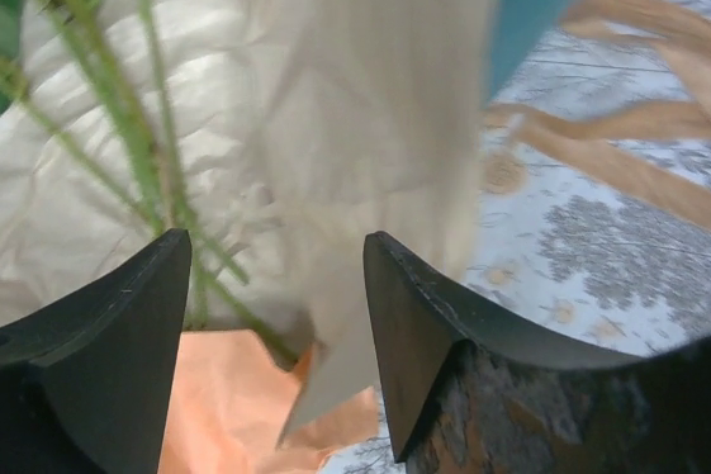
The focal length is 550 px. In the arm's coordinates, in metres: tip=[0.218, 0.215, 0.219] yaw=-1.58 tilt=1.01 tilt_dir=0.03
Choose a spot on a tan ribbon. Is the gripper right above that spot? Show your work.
Tan ribbon: pixel (690, 39)
Spot straight below the gripper: (300, 247)
Offset right in the picture: about 0.264 m
Offset up in the picture: about 0.135 m
Picture right, in the arm's axes = (cos(yaw), sin(yaw)) = (cos(-1.58), sin(-1.58)) = (-0.009, -1.000)
Picture up, in the arm's axes = (-sin(yaw), cos(yaw)) = (1.000, -0.009)
Move = offset right * picture right + offset up * picture up = 0.264 * (-0.009, -1.000) + 0.135 * (1.000, -0.009) = (0.133, -0.265) m
Goal = tip + move = (0.218, 0.215) + (0.133, -0.265) = (0.351, -0.050) m
Distance to move = sqrt(0.133^2 + (-0.265)^2) = 0.297 m
Lined up (within 0.02 m)? 0.297 >= 0.02, so no
